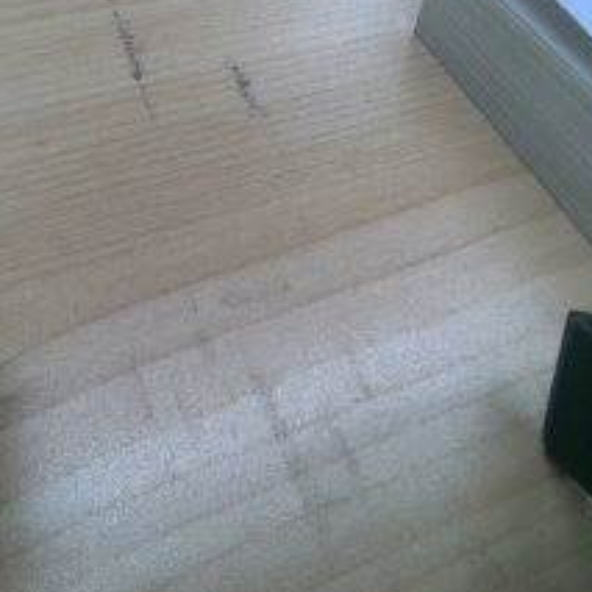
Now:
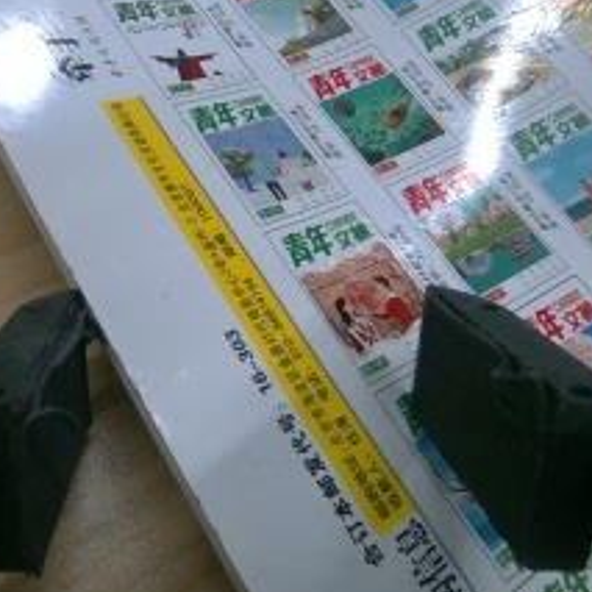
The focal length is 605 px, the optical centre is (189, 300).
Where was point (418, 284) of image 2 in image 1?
out of view
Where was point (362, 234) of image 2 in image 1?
out of view
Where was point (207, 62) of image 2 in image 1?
out of view
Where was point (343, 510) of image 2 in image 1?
out of view
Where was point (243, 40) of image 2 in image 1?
out of view
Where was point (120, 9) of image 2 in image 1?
out of view
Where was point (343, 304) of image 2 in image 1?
out of view
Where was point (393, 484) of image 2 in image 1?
out of view
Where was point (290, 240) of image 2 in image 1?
out of view
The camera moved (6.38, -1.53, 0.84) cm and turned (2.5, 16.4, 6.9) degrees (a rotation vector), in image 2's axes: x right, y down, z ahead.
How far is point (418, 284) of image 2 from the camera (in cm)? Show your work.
In image 1: out of view, so can't triangulate
Depth by eye ≈ 10.9 cm
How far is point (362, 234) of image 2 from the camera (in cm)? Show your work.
In image 1: out of view, so can't triangulate
Depth by eye ≈ 11.4 cm
